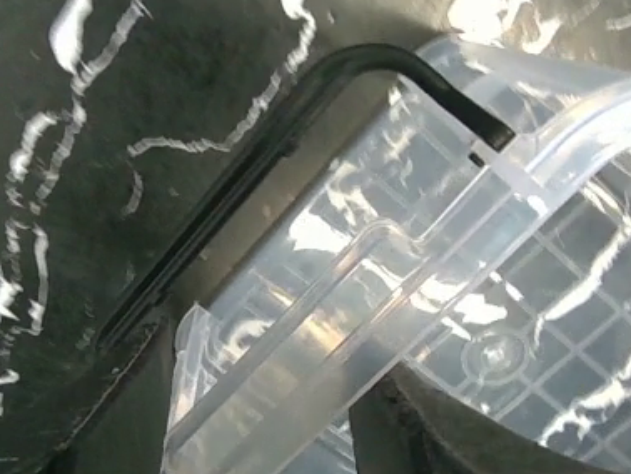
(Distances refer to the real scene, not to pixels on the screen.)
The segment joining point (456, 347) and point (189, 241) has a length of 4in.
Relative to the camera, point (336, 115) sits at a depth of 9in.
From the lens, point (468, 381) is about 10in away.
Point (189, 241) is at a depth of 9in.
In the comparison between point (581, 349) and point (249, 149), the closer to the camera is point (249, 149).
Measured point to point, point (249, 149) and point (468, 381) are 5in apart.
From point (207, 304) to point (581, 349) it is 6in.
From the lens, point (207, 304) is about 9in away.
